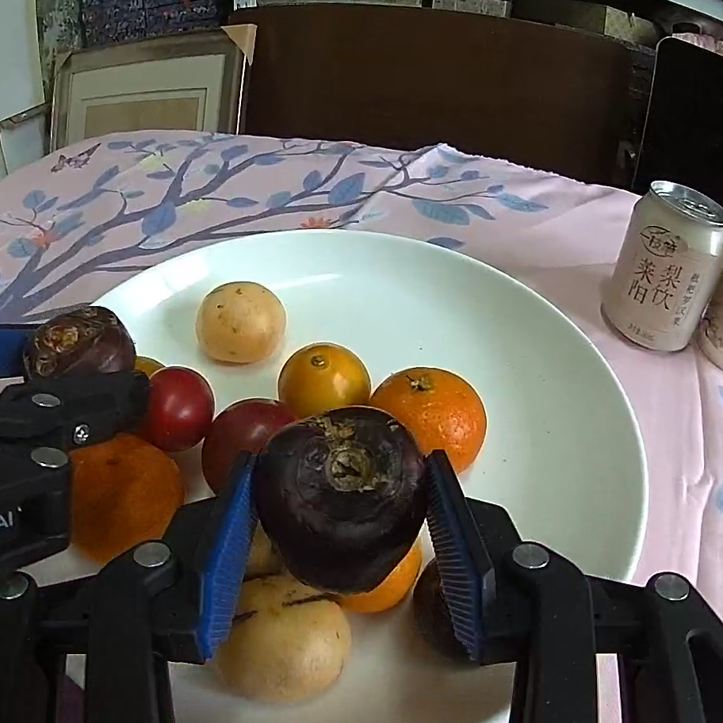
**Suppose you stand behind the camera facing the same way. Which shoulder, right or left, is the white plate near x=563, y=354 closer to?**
right

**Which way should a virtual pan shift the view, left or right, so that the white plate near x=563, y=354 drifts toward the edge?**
left

